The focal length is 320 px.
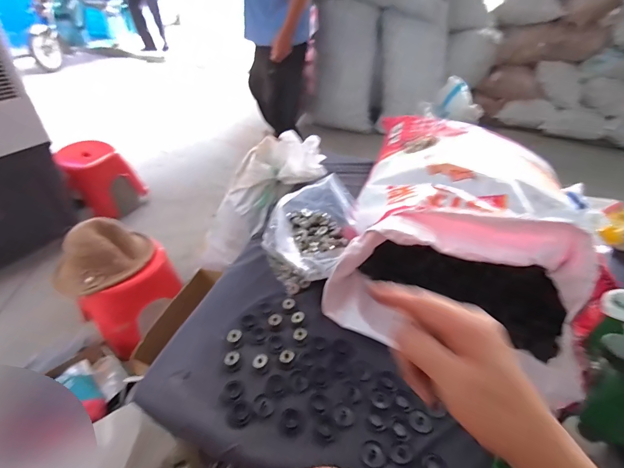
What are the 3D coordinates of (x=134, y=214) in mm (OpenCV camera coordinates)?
(-1042, -115, 1910)

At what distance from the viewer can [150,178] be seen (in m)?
1.95

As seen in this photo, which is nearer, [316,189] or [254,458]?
[254,458]

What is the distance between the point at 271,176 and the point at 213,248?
0.34 meters

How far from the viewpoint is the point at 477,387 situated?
0.20m

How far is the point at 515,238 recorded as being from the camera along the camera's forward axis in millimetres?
479

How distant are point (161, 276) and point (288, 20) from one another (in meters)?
1.21

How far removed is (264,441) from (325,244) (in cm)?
36.1

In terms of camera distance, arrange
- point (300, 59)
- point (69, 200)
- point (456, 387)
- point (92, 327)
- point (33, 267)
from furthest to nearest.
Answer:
1. point (300, 59)
2. point (69, 200)
3. point (33, 267)
4. point (92, 327)
5. point (456, 387)

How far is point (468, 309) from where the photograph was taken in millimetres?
221

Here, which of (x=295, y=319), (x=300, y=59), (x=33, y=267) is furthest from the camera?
(x=300, y=59)

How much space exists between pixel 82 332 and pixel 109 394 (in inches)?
7.67

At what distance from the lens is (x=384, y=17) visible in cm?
238.0

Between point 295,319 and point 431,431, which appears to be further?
point 295,319

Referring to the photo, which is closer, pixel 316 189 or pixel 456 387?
pixel 456 387

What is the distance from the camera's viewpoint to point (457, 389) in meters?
0.21

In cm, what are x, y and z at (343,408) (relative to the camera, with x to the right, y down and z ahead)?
(4.6, 25.8, 48.0)

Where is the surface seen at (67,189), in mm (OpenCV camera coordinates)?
(-1096, -197, 1452)

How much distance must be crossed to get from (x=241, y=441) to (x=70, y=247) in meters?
0.79

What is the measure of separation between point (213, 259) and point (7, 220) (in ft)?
3.22

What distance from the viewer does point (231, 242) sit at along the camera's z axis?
98.8 cm

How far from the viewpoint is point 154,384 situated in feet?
1.58

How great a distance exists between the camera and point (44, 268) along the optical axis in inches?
49.77
